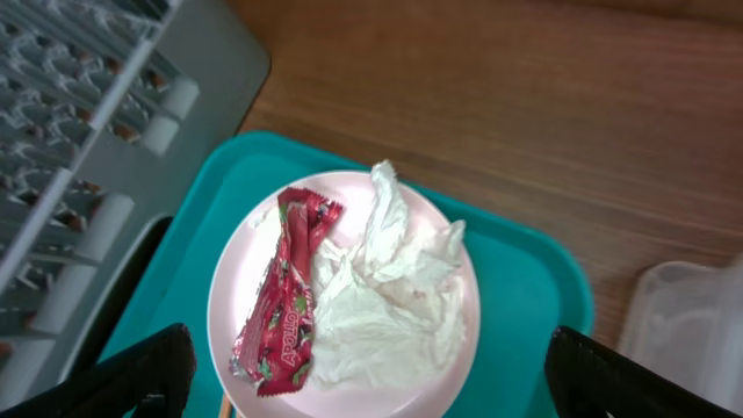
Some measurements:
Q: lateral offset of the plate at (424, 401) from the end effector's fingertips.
Right: 3.5 cm.
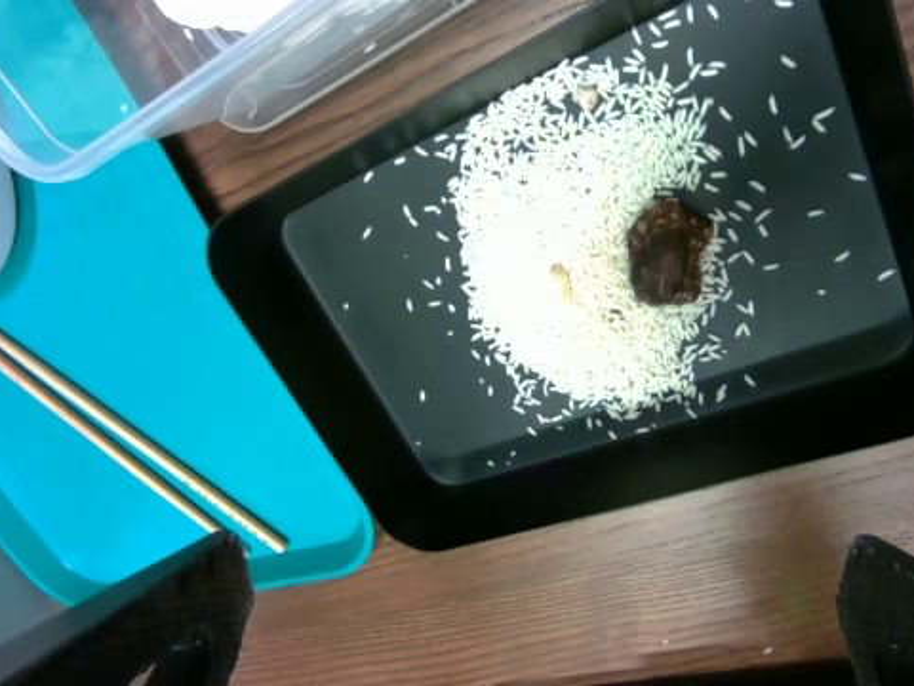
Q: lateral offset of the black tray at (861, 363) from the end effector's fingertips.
Right: 13.7 cm.
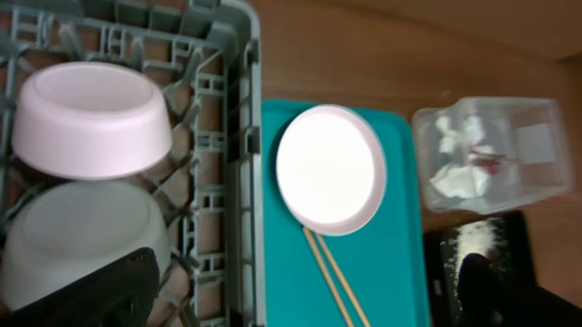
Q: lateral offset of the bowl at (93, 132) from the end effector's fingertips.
Left: 15.8 cm.
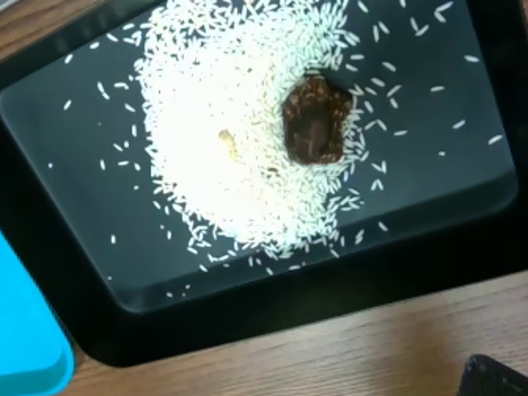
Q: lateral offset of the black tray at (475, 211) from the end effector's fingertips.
Right: 13.7 cm.
